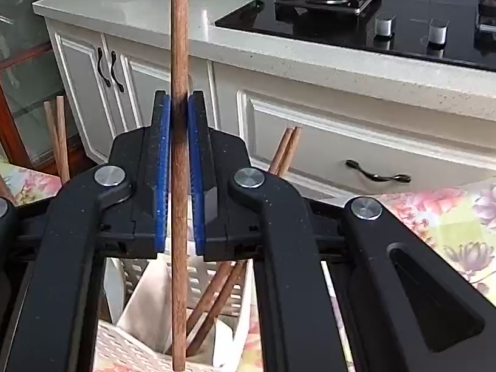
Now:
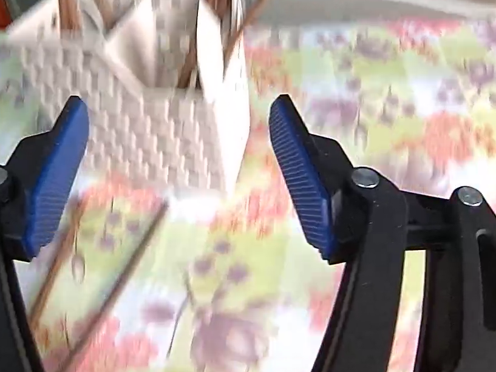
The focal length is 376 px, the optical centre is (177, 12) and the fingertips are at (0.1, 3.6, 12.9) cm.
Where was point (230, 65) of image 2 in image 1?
[239, 325]
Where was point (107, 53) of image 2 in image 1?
[120, 325]
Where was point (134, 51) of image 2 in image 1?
[146, 303]
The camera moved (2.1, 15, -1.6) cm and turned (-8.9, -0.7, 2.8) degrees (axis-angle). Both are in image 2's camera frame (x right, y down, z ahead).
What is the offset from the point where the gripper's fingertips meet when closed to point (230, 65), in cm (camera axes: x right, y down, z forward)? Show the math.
Match in image 1: (239, 325)
Lens distortion: too large to triangulate
Estimated depth ≈ 24.0 cm
Right of the camera = (x − centre x) × depth ÷ focal length = (230 − 177) × 24.0 ÷ 376 = 3.4 cm
Down from the camera = (y − centre y) × depth ÷ focal length = (65 − 12) × 24.0 ÷ 376 = 3.4 cm
From the fingertips = (right, down, depth) − fingertips = (3.4, 3.4, 24.0) − (0.1, 3.6, 12.9) = (3.3, -0.2, 11.1) cm
Between the fingers? no
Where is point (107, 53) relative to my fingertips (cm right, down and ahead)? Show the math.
Match in image 1: (120, 325)
Lens distortion: too large to triangulate
Estimated depth ≈ 21.4 cm
Right of the camera = (x − centre x) × depth ÷ focal length = (107 − 177) × 21.4 ÷ 376 = -4.0 cm
Down from the camera = (y − centre y) × depth ÷ focal length = (53 − 12) × 21.4 ÷ 376 = 2.3 cm
From the fingertips = (right, down, depth) − fingertips = (-4.0, 2.3, 21.4) − (0.1, 3.6, 12.9) = (-4.1, -1.3, 8.5) cm
Between the fingers? no
